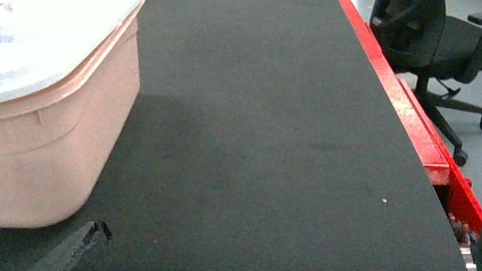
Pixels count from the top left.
Q: Hey, is the box at (3,111) within 6.1 inches of your fingertips right now?
a) Yes
b) No
A: b
